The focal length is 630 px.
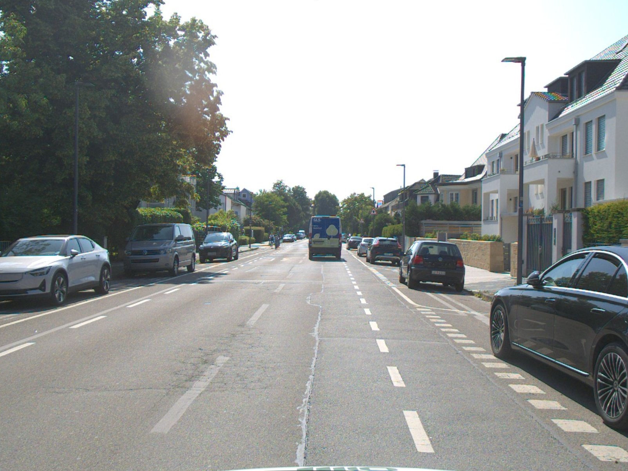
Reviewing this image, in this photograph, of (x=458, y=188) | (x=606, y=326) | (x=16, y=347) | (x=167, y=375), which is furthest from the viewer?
(x=458, y=188)

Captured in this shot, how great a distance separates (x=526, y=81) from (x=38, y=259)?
12.4m

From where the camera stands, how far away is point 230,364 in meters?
7.43

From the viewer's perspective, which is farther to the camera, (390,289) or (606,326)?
(390,289)

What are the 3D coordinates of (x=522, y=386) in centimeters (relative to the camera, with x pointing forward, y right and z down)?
(671, 220, 152)

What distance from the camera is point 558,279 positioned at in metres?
7.37

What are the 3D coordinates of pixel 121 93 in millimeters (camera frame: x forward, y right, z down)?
(29076, -8863, -6234)

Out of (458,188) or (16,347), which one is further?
(458,188)

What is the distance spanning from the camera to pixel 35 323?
35.1ft

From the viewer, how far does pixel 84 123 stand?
24.4 meters

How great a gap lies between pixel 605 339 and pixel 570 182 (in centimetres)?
3299

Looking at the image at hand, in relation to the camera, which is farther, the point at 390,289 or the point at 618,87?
the point at 618,87

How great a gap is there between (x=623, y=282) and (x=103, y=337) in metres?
6.86

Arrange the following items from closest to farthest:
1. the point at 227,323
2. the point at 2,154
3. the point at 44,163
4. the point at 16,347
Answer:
the point at 16,347 → the point at 227,323 → the point at 2,154 → the point at 44,163

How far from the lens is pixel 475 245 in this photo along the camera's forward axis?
3152 cm

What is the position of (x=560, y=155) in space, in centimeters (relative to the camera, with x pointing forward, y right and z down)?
(3781, 1471, -454)

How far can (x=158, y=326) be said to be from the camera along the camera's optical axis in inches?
410

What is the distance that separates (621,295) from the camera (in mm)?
5613

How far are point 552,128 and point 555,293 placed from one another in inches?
1305

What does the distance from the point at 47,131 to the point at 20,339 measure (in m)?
20.3

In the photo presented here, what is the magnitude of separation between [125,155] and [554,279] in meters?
21.7

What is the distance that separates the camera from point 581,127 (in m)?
33.3

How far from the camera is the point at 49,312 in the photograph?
12260 mm
